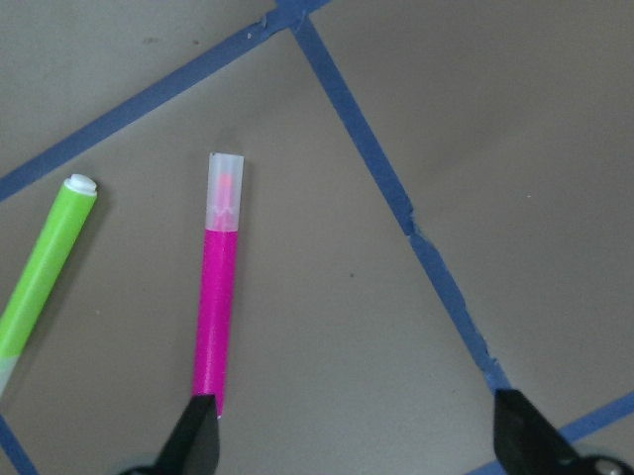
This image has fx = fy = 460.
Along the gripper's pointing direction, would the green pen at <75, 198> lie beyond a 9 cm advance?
no
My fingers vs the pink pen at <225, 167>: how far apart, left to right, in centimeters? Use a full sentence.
To line the gripper up with the pink pen at <225, 167>, it needs to move 5.4 cm left.
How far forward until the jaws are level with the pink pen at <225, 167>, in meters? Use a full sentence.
In the gripper's forward direction, the gap from the tips to the pink pen at <225, 167> measures 0.057 m.
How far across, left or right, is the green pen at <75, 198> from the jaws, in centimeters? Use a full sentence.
The lateral move that lines the hand up with the green pen at <75, 198> is 12.4 cm left.
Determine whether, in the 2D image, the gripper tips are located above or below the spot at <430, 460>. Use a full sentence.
In the 2D image, the gripper tips are above the spot at <430, 460>.
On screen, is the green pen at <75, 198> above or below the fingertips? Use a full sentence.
The green pen at <75, 198> appears above the fingertips in the camera image.
